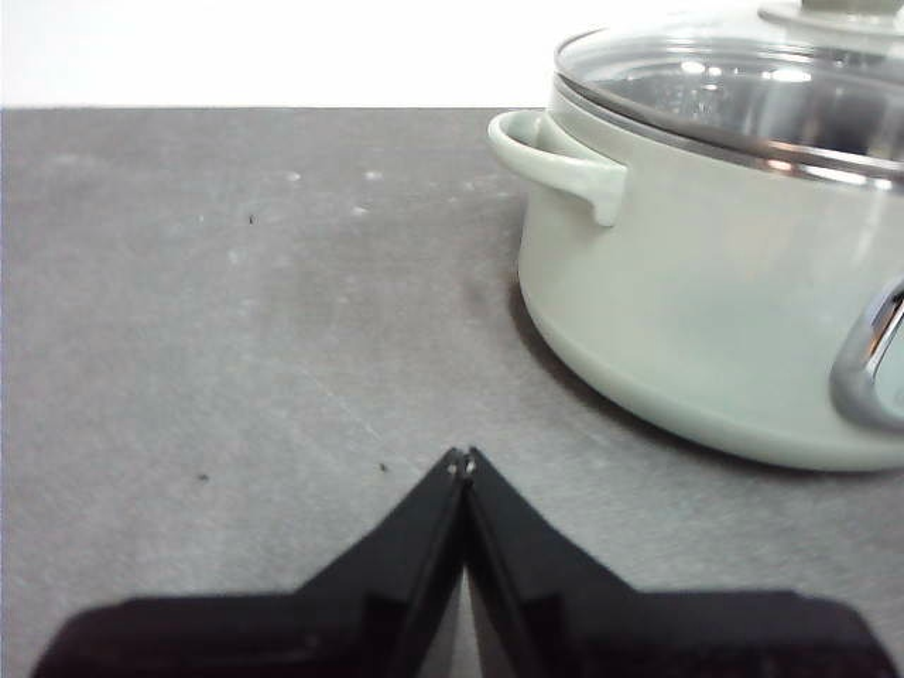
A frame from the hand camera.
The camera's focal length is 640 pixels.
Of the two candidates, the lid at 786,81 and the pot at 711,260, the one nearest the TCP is the pot.
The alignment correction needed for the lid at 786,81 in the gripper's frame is 19.2 cm to the right and 8.2 cm up.
